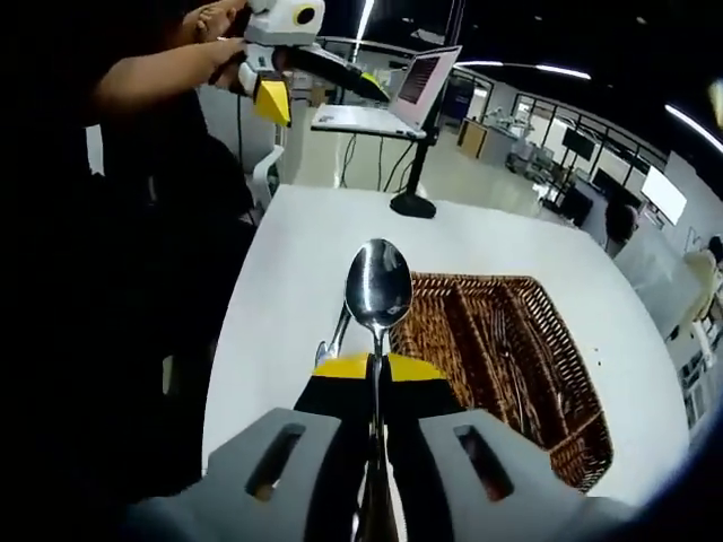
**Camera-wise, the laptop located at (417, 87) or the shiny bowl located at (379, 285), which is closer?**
The shiny bowl, by the look of it.

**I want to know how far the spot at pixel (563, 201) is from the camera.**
The spot at pixel (563, 201) sits about 3376 mm away.

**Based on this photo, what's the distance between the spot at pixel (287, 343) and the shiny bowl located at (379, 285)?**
The distance is about 156 mm.

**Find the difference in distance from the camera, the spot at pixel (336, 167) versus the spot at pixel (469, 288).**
Looks like 2468 mm.

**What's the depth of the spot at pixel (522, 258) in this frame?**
461 mm, roughly.

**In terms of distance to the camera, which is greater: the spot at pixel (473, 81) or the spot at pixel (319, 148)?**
The spot at pixel (473, 81) is more distant.

